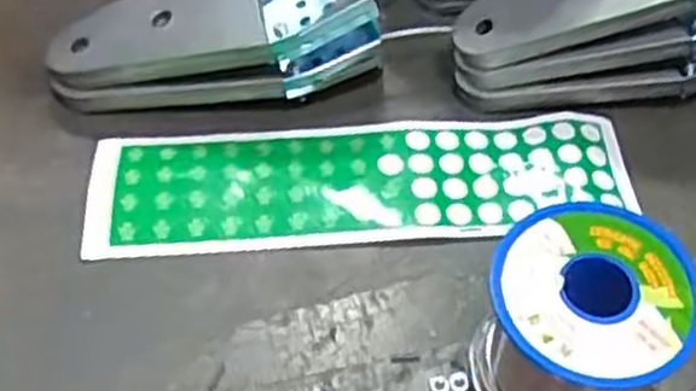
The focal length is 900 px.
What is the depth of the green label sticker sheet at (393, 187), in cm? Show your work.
Endpoints: (86, 201), (626, 166)
Real size: about 22.6 cm
Size in the image = sqrt((626 - 86)^2 + (201 - 166)^2) = 541 px
Distance = focal length * real size / size in the image = 900 * 22.6 / 541 = 37.6 cm
